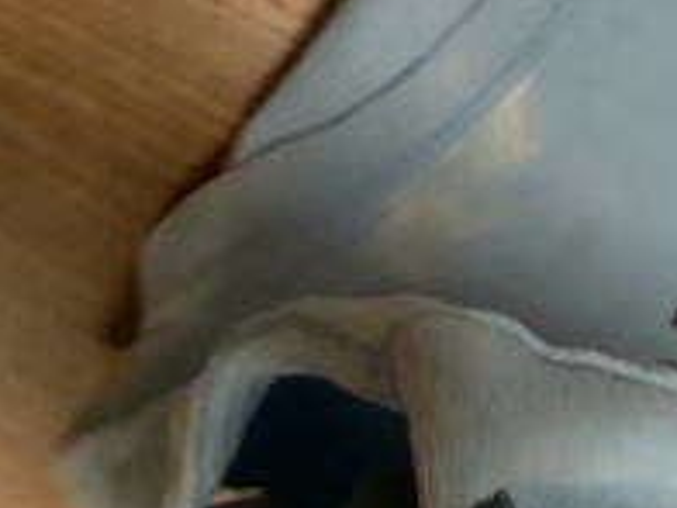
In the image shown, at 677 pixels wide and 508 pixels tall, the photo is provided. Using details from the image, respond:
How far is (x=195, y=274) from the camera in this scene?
22.0 centimetres

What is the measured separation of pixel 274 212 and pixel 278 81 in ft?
0.083

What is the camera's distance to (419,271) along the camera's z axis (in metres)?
0.229

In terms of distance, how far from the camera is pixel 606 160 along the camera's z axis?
23.0 cm

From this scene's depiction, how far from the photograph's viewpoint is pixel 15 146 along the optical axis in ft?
0.685

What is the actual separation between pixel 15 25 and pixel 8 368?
6.5cm

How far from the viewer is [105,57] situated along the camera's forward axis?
0.207 metres

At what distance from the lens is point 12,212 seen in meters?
0.212

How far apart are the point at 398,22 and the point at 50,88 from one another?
65 mm

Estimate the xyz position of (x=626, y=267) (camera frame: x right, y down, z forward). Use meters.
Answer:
(0.062, 0.003, 0.238)

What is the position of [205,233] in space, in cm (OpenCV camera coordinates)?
(-2.5, -0.4, 21.7)

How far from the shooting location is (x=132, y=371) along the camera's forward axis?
225 mm

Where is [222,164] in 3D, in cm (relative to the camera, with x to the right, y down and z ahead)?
(-2.2, -1.8, 21.7)

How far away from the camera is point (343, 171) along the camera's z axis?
219 millimetres

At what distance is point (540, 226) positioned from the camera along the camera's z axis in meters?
0.232

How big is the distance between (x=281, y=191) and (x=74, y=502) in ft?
0.242

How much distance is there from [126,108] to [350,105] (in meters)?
0.042

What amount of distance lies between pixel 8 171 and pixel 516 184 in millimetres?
98
